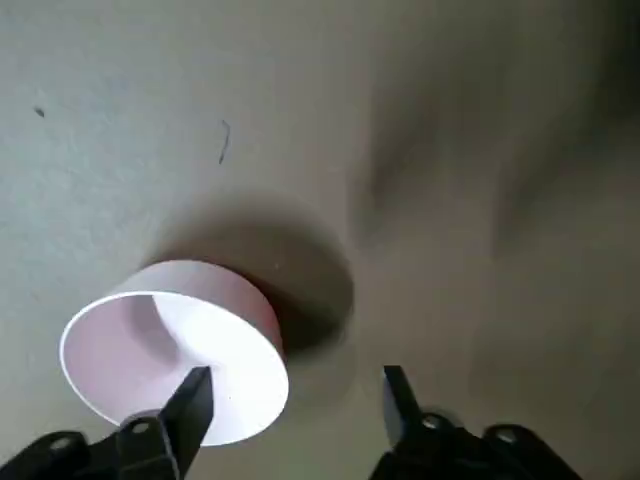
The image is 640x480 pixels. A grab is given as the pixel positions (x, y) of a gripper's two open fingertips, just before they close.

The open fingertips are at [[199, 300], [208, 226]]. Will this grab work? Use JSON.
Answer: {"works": true}

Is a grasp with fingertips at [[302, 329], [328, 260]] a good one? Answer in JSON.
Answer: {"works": false, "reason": "finger_hits_object"}

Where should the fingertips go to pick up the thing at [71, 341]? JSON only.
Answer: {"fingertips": [[59, 303], [138, 318]]}

